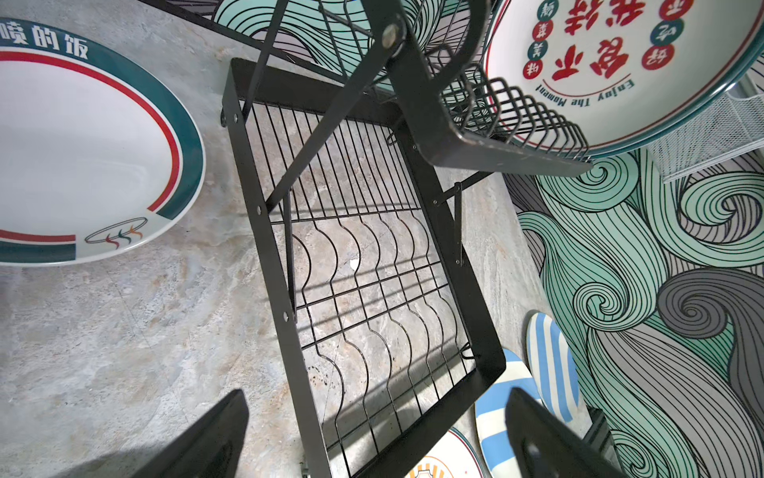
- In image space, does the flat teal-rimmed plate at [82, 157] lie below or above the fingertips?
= above
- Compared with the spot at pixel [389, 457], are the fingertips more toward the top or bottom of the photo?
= top
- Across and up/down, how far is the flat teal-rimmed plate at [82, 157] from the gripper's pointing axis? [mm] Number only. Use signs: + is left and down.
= [+248, -47]
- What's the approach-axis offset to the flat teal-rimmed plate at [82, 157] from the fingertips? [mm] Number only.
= 170
